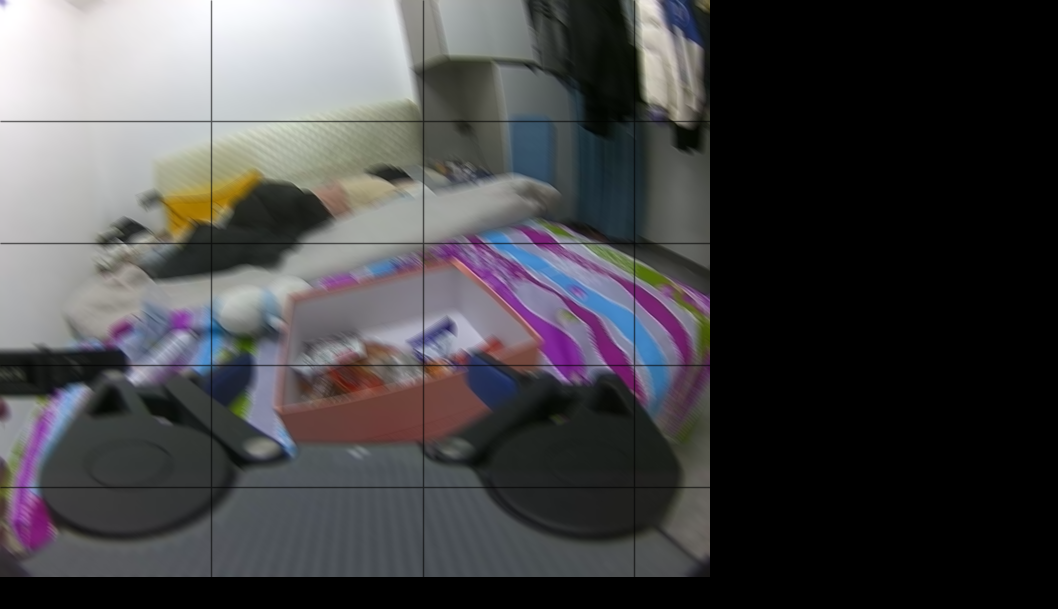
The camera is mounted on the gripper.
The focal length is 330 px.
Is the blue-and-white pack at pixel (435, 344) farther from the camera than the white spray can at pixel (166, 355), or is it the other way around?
The white spray can
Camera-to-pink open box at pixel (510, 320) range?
17.9 inches
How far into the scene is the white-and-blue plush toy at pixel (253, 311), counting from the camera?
27.2 inches
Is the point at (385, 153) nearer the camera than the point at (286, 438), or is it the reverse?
The point at (286, 438)
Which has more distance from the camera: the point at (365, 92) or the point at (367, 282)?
The point at (365, 92)
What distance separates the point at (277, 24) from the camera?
68.5 inches
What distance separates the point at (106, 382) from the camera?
2.7 inches
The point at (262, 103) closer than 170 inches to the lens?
Yes
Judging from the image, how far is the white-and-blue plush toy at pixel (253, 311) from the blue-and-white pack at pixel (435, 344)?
15.5 inches
